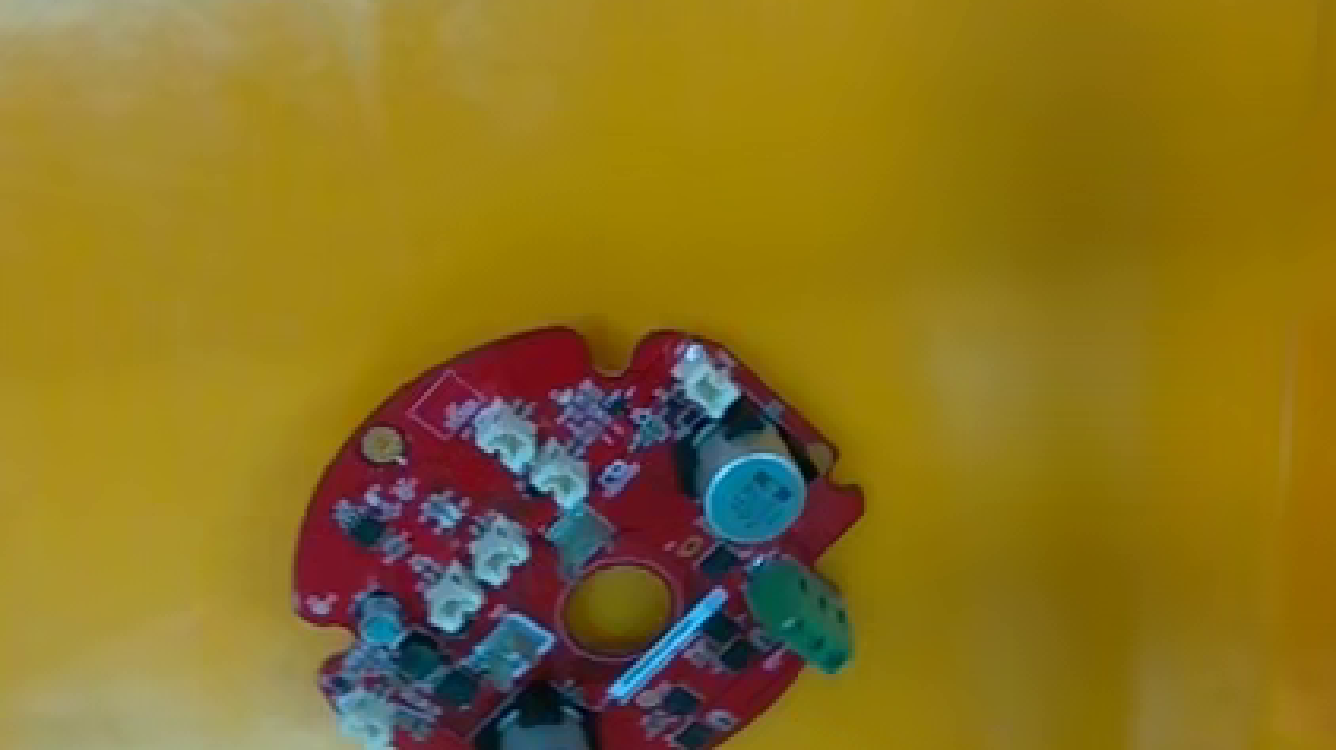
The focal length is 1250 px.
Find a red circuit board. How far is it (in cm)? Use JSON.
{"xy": [413, 492], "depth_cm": 19.7}
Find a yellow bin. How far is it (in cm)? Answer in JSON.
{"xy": [1109, 49], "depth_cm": 19.2}
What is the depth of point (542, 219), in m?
0.192
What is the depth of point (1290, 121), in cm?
19.9
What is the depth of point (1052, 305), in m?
0.207
